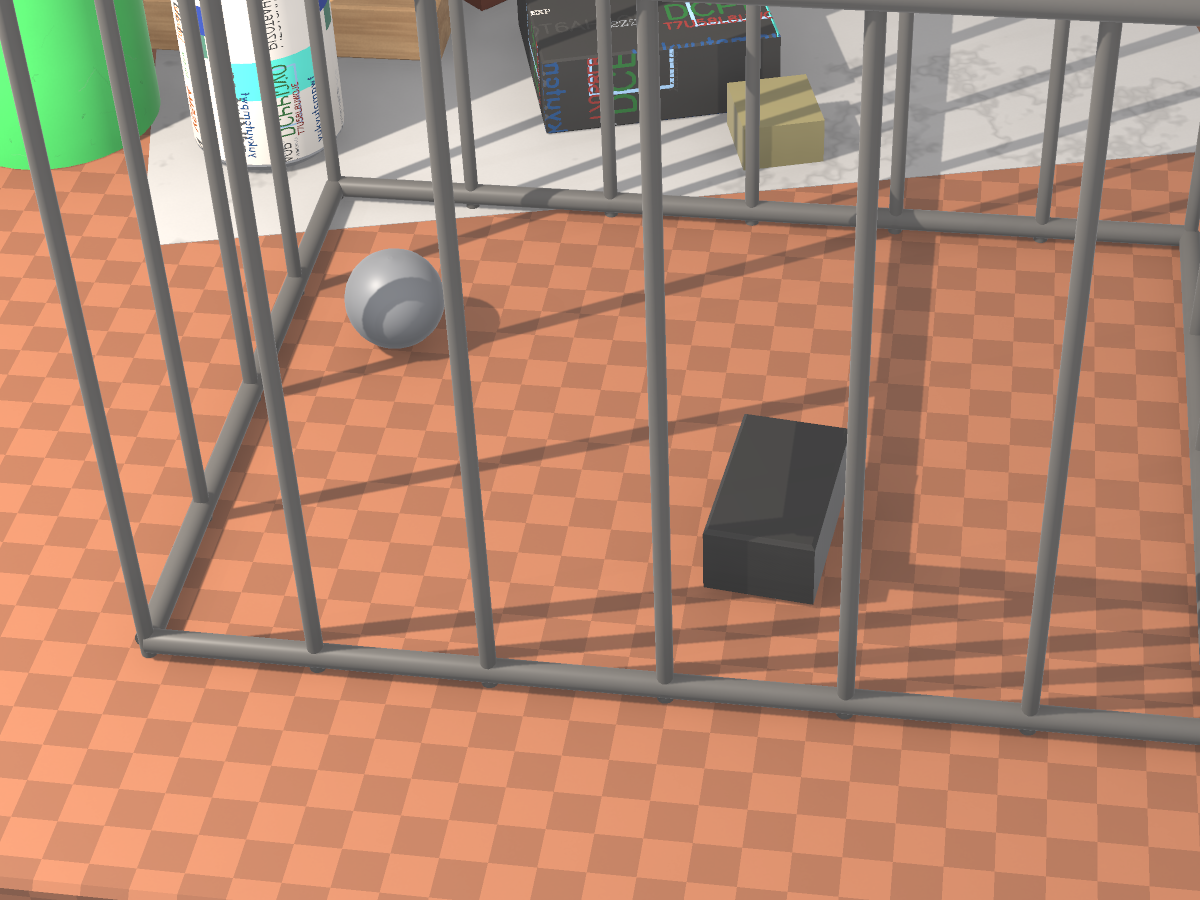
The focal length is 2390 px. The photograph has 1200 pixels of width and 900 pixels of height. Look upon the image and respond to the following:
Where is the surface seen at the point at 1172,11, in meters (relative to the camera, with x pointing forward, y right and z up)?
(0.476, 0.114, 0.087)

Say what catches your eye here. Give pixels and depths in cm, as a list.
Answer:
- block [776,509]: 65.4 cm

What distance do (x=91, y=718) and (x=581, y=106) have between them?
305 mm

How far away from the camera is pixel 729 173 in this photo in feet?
2.682

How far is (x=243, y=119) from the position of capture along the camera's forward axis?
0.811 metres

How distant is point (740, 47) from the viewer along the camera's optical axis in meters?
0.829

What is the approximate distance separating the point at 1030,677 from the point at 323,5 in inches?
13.85

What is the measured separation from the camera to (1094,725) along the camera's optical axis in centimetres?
61.1

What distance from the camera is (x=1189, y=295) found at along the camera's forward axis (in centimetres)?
74.4

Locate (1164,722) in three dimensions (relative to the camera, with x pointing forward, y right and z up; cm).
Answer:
(60.9, 14.4, -7.0)

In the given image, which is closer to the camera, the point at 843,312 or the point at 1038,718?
the point at 1038,718

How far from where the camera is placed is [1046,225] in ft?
2.545

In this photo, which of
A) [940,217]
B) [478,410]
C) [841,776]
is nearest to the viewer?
[841,776]

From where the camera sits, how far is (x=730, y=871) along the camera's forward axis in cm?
58.8

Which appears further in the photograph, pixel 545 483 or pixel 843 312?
pixel 843 312

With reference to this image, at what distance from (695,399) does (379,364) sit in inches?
3.95

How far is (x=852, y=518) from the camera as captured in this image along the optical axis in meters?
0.578

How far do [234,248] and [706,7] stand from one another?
9.00 inches
